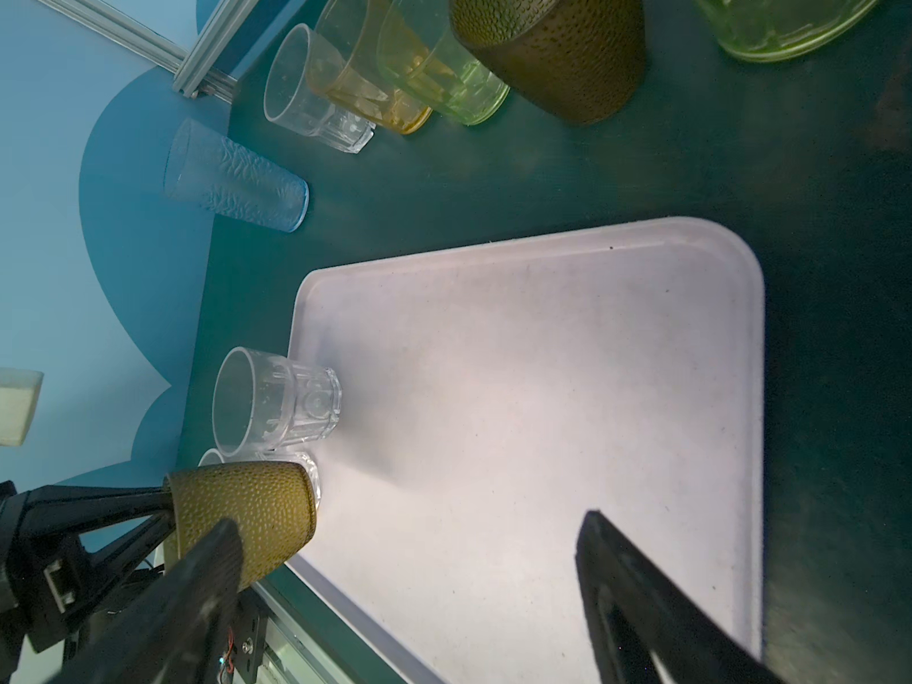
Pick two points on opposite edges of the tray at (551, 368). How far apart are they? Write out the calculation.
Physical size ≈ 32.2 cm
Edges: (314, 453), (761, 452)
Size in pixels = √((761 - 314)² + (453 - 452)²) = 447 px
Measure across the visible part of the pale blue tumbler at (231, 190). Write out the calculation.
Physical size ≈ 7.3 cm
Edges: (219, 214), (252, 152)
Size in pixels = √((252 - 219)² + (214 - 152)²) = 70 px
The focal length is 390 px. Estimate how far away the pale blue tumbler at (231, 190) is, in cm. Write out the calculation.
Distance = focal length · physical size / size in pixels = 390 · 7.3 / 70 = 40.7 cm
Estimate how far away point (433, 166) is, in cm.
32.6
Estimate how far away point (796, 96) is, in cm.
16.8
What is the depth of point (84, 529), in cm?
20.9
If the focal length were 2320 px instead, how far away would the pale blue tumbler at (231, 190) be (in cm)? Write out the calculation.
Distance = focal length · physical size / size in pixels = 2320 · 7.3 / 70 = 241.9 cm
